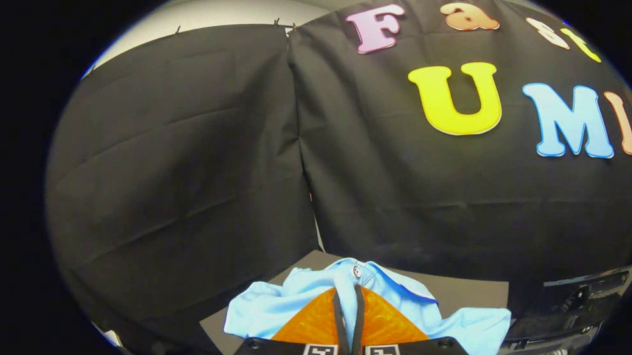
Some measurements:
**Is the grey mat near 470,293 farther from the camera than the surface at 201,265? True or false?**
False

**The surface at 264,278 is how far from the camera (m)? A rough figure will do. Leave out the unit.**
0.73

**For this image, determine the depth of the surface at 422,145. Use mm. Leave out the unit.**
676

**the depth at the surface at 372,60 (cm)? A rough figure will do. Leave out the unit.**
70

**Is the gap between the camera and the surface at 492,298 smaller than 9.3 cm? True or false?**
False

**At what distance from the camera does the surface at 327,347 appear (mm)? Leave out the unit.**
54

